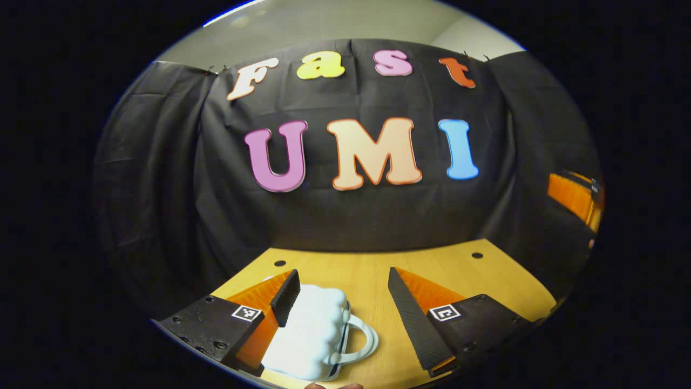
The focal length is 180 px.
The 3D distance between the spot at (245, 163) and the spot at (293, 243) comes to 46.0 centimetres.
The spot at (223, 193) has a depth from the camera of 69.9 centimetres.
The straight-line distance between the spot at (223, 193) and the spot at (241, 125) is 38.1 centimetres.
